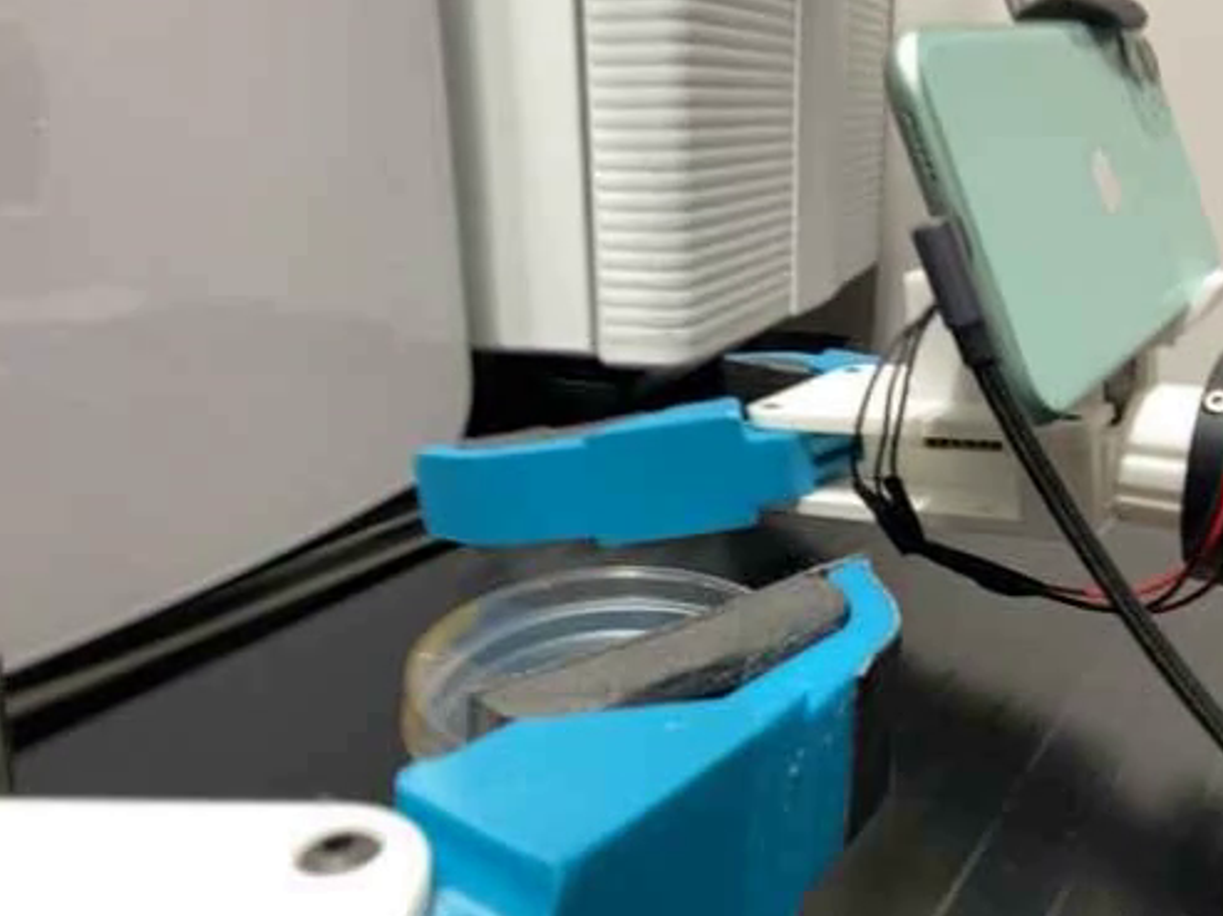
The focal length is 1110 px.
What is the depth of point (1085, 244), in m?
0.230
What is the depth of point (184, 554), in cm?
33.0
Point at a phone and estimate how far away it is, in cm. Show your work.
Pixel: (1060, 204)
Opposite edges: (990, 27), (1138, 350)
Span in the image = sqrt((1138 - 990)^2 + (350 - 27)^2) = 355 px
Actual span ≈ 7.4 cm
Depth = focal length * actual span / span in the image = 1110 * 7.4 / 355 = 23.1 cm
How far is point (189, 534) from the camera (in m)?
0.331
